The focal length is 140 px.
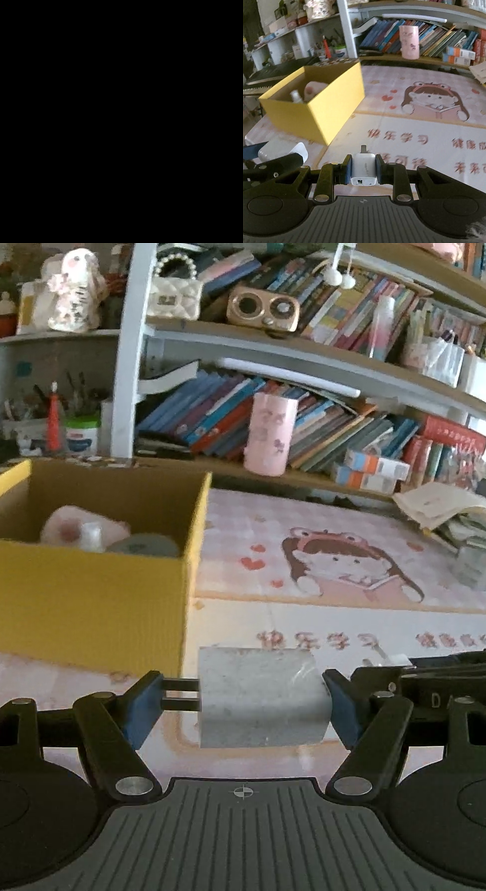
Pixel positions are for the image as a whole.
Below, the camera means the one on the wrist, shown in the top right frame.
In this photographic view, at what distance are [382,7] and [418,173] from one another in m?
0.782

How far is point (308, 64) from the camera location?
0.728 metres

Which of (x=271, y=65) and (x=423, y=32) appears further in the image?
(x=271, y=65)

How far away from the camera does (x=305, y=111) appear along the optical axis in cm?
24.9

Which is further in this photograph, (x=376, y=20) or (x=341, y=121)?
(x=376, y=20)

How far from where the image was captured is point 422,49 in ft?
1.963

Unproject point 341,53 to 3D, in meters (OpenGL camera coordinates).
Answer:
(-0.136, 0.409, -0.758)

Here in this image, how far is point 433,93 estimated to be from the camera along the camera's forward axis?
41.9cm

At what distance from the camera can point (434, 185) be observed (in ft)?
0.206

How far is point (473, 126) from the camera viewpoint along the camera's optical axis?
287mm

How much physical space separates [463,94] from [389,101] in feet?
0.926

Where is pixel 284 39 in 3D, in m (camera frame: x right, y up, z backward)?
(-0.746, 0.775, -0.976)

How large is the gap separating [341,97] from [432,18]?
574mm

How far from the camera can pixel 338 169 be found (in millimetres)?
94

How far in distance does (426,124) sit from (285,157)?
1.010ft

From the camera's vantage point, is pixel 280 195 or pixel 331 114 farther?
pixel 331 114

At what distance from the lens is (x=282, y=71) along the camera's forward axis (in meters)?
0.789

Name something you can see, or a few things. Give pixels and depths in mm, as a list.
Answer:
- pink cup (409, 42): 528 mm
- small white USB charger (363, 168): 121 mm
- small white bottle (296, 97): 288 mm
